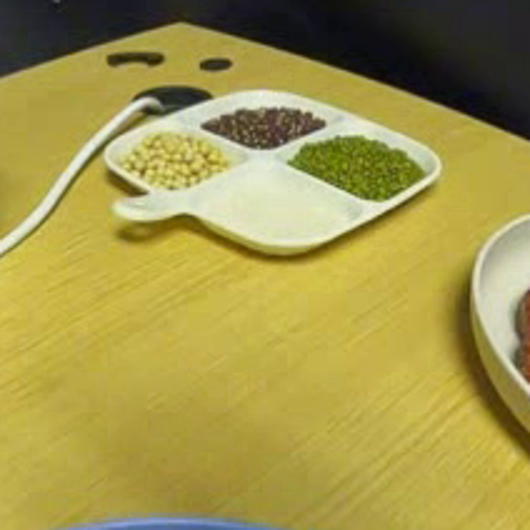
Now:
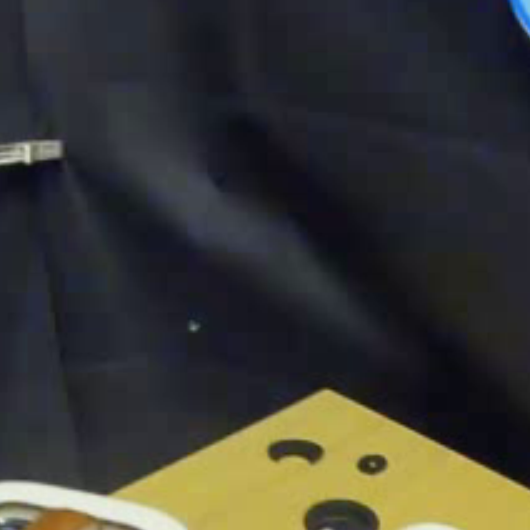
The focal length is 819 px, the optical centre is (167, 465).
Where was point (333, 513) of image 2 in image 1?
[163, 93]
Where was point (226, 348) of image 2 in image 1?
[89, 11]
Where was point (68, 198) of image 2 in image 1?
out of view
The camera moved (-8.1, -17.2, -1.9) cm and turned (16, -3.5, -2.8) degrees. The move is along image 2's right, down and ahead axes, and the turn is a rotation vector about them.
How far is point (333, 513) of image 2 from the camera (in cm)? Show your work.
Match in image 1: (163, 93)
Lens distortion: too large to triangulate
Estimated depth ≈ 58.6 cm
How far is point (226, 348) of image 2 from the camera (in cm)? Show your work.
Match in image 1: (89, 11)
Lens distortion: too large to triangulate
Estimated depth ≈ 92.5 cm
